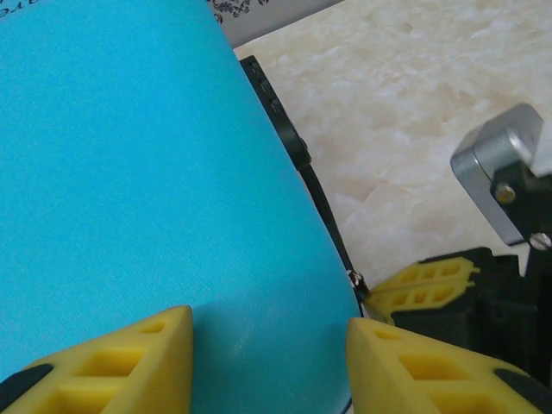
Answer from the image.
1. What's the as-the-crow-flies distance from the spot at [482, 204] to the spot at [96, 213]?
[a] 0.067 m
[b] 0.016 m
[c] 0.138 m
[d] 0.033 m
[c]
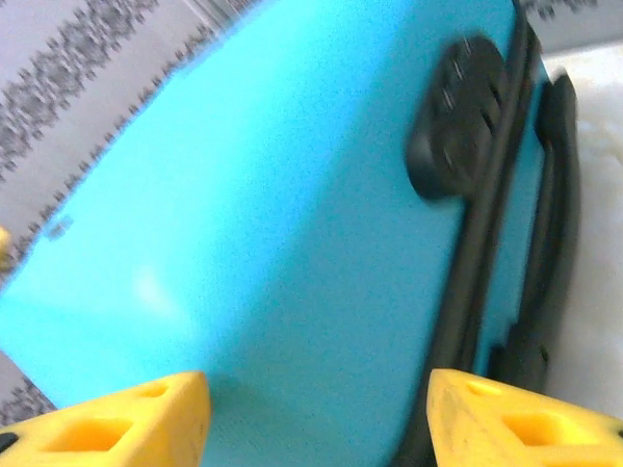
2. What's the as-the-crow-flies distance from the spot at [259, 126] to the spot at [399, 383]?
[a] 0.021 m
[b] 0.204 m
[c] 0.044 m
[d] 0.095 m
[d]
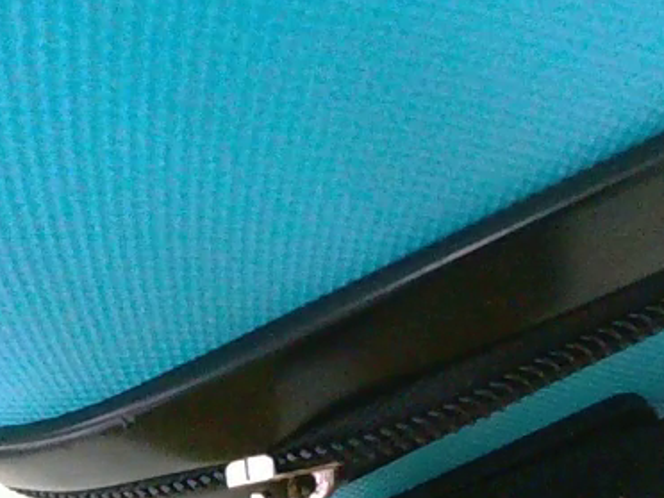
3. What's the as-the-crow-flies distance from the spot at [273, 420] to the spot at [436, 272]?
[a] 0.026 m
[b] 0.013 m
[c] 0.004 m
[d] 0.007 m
[a]
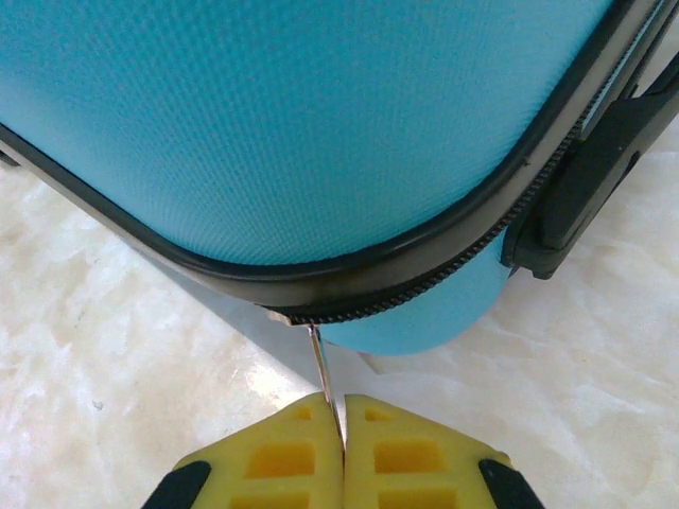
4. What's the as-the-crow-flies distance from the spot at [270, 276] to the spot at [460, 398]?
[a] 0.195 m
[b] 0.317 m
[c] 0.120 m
[c]
